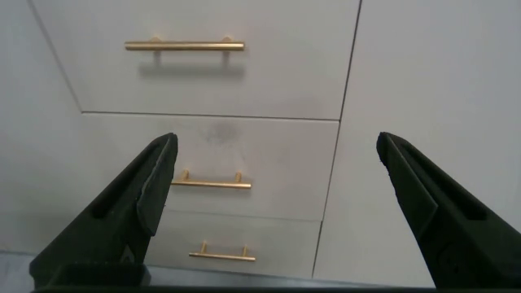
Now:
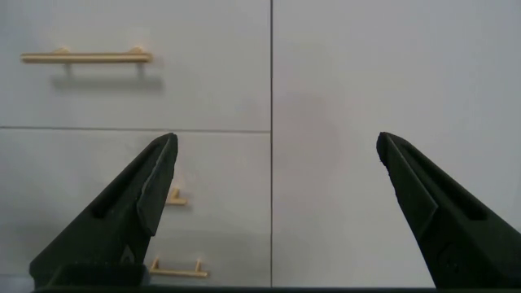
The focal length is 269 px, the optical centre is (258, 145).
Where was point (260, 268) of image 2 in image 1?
[304, 255]
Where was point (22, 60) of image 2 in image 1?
[125, 48]
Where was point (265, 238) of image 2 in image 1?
[314, 225]
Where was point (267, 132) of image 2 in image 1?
[337, 120]
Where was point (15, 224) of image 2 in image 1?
[76, 207]
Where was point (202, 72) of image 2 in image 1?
[284, 61]
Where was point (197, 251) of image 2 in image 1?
[244, 238]
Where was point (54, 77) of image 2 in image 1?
[143, 65]
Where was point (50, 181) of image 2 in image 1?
[118, 165]
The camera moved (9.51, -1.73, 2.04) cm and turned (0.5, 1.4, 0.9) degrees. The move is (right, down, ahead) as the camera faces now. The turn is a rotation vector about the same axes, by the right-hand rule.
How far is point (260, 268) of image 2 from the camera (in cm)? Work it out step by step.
Match in image 1: (304, 255)
Lens distortion: small
Corrected for the turn = (304, 255) rotated by (-0.5, -1.4, -0.9) degrees = (299, 257)
Disparity in x = 299 - 260 = 39 px
Pixels from centre = 299 - 258 = 41 px
Depth = (focal length × move right - pixels from centre × move ahead) / disparity = (269 × 9.51 - 41 × 2.04) / 39 = (2558.19 - 83.64) / 39 = 2474.55 / 39 = 63.5 cm
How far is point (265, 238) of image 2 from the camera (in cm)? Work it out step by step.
Match in image 1: (314, 225)
Lens distortion: small
Corrected for the turn = (314, 225) rotated by (-0.5, -1.4, -0.9) degrees = (309, 226)
Disparity in x = 309 - 265 = 44 px
Pixels from centre = 309 - 258 = 51 px
Depth = (focal length × move right - pixels from centre × move ahead) / disparity = (269 × 9.51 - 51 × 2.04) / 44 = (2558.19 - 104.04) / 44 = 2454.15 / 44 = 55.8 cm
